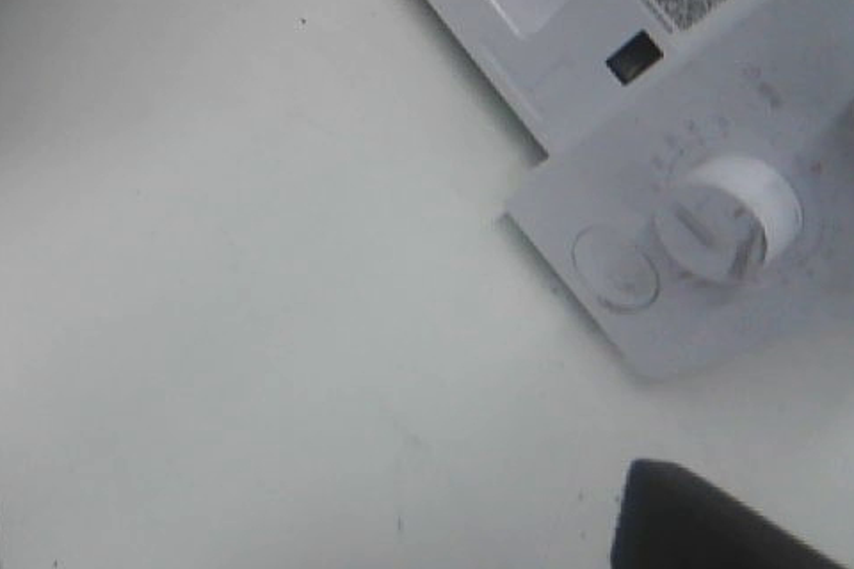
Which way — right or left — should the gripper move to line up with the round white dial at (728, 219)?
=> Right.
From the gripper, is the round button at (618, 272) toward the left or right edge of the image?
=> Right.
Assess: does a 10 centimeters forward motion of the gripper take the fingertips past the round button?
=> No.
